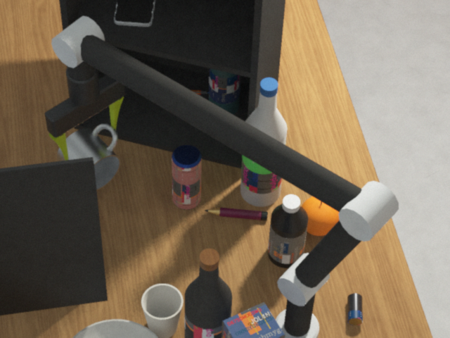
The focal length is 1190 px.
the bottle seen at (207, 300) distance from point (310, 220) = 0.36 m
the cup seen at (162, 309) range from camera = 2.07 m
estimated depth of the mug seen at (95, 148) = 2.14 m
